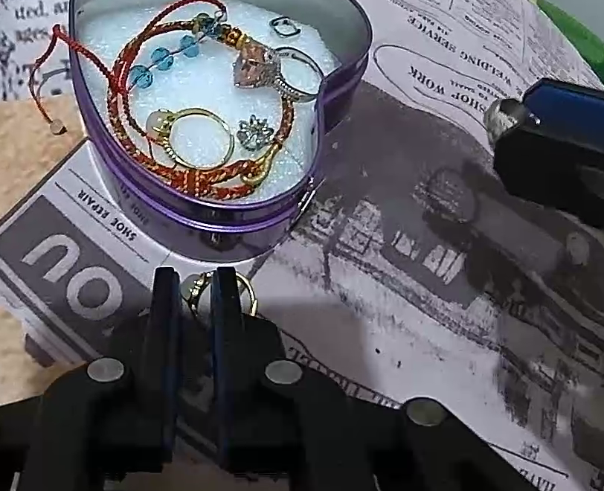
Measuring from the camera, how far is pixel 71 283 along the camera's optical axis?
0.381 feet

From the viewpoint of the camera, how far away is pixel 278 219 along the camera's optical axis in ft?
0.373

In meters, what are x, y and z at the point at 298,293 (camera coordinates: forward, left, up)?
(0.132, 0.001, -0.014)

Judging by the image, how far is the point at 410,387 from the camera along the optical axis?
0.412 feet

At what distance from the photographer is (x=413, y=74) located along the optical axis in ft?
0.580

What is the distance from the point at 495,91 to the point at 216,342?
0.160 meters

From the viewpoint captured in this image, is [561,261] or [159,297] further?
[561,261]

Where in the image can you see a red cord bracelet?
(120, 82)

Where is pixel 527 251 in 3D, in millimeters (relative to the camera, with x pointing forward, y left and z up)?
(150, -81, -5)

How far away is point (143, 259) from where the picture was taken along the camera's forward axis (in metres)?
0.126

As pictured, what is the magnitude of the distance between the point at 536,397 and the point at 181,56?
16.0cm

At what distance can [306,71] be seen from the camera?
13.8 centimetres

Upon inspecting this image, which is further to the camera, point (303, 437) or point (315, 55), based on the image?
point (315, 55)

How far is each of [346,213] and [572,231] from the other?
0.094m

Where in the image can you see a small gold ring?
[199, 284]

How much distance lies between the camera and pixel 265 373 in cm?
8.4

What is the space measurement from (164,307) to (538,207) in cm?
13.8

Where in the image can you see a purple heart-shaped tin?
(337, 106)

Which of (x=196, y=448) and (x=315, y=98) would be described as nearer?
(x=196, y=448)

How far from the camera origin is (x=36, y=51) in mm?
135
